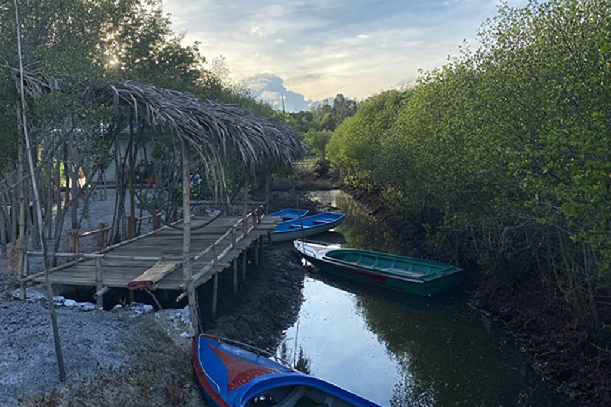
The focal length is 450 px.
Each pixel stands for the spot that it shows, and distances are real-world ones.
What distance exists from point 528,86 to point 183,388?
796 centimetres

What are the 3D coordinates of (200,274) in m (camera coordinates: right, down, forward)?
(-2.09, 1.41, 8.98)

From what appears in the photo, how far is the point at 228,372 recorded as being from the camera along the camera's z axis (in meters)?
7.04

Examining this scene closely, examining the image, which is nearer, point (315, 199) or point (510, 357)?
point (510, 357)

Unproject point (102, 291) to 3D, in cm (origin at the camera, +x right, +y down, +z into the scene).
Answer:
(-377, 164, 841)

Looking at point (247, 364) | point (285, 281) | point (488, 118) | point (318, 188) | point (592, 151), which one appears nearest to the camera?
point (592, 151)

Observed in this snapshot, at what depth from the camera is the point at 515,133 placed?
835cm

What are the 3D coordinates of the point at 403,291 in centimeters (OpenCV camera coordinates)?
(283, 255, 1309)

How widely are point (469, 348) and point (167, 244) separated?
7793 mm

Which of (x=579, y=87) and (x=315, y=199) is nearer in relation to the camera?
(x=579, y=87)

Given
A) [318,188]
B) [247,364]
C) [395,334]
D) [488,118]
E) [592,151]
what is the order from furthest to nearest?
1. [318,188]
2. [395,334]
3. [488,118]
4. [247,364]
5. [592,151]

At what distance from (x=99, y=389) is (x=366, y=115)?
26272 mm

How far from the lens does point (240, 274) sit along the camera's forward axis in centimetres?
1369

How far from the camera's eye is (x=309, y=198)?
32.1 metres

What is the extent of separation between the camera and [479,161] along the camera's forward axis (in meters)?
9.20

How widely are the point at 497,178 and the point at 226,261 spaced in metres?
6.08

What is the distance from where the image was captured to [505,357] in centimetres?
959

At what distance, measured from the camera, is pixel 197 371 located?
23.1 ft

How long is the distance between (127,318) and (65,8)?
25.3 feet

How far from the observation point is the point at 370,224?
935 inches

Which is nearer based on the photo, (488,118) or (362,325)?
(488,118)

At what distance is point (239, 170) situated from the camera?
13766 millimetres

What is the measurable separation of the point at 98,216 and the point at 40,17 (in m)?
9.39
